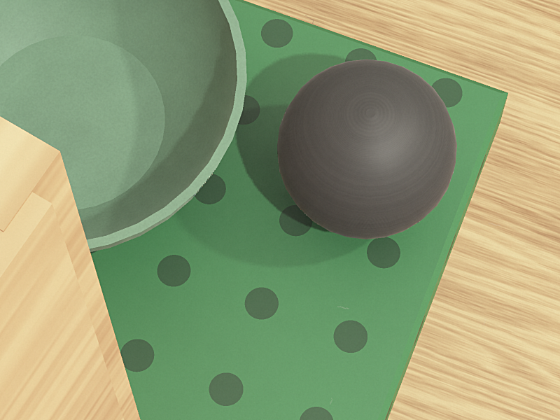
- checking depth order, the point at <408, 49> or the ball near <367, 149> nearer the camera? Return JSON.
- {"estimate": "ball near <367, 149>"}
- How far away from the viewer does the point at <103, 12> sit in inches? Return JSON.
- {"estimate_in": 24.0}
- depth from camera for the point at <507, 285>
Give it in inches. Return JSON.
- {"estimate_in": 51.5}
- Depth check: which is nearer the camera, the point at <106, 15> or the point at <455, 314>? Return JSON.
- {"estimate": "point at <106, 15>"}
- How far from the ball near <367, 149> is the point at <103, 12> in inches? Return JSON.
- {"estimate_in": 4.7}
